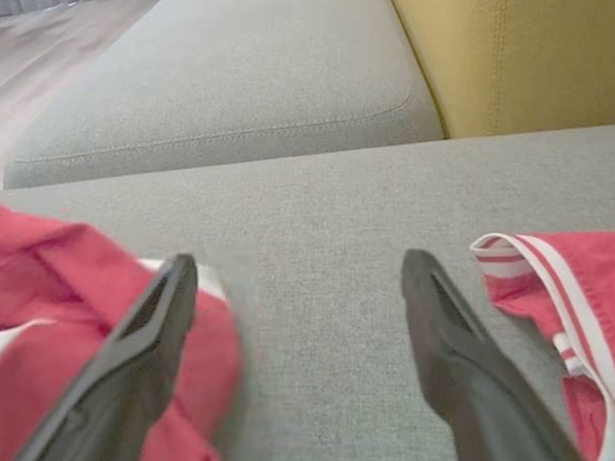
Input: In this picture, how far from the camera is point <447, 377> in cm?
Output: About 8.2 centimetres
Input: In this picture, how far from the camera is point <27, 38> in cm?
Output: About 289.4 centimetres
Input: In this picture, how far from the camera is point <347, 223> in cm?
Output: About 32.6 centimetres
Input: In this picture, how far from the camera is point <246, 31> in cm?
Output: About 78.1 centimetres
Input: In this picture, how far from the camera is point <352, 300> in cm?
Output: About 26.7 centimetres
